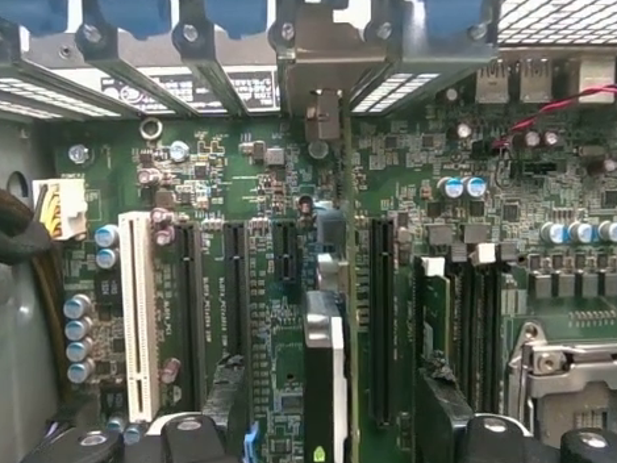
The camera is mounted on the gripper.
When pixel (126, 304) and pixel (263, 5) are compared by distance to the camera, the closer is pixel (263, 5).
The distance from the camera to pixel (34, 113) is 18.6 cm.
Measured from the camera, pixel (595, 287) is 22.2 cm away.
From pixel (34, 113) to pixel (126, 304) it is 8.0 cm.
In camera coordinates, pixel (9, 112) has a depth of 17.8 cm.
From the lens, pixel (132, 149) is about 21.5 cm away.
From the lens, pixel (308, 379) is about 15.7 cm away.
